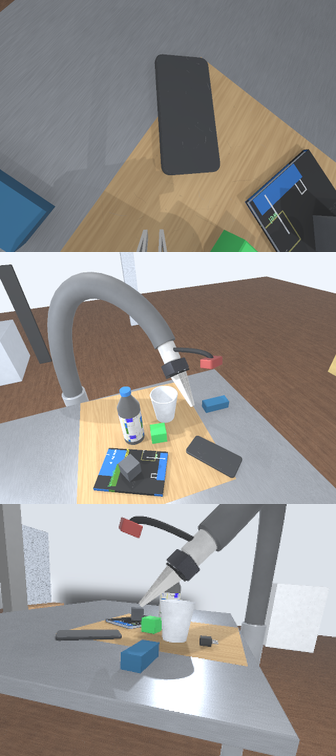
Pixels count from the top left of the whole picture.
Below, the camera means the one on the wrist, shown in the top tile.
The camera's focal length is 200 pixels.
Operator: Is the spot at pixel 294,1 at a shallower depth than the book at 294,204?
Options: No | Yes
Robot: No
Operator: Is the phone at 185,115 at a shallower depth than the spot at pixel 46,202?
Options: No | Yes
Robot: No
Operator: i need the depth for the spot at pixel 263,224
Options: 24.4 centimetres | 14.0 centimetres | 8.0 centimetres | 4.6 centimetres
Robot: 24.4 centimetres
Operator: I'd like the distance from the camera to the spot at pixel 75,113.
Options: 45.2 centimetres | 22.4 centimetres
Robot: 22.4 centimetres
Operator: From the book at 294,204, how far is the spot at pixel 294,1?
Options: 51.8 centimetres | 117.0 centimetres | 34.5 centimetres | 77.9 centimetres
Robot: 34.5 centimetres
Operator: What's the camera's distance to the spot at pixel 118,113?
Options: 5.8 centimetres | 23.7 centimetres | 14.8 centimetres | 9.3 centimetres
Robot: 23.7 centimetres
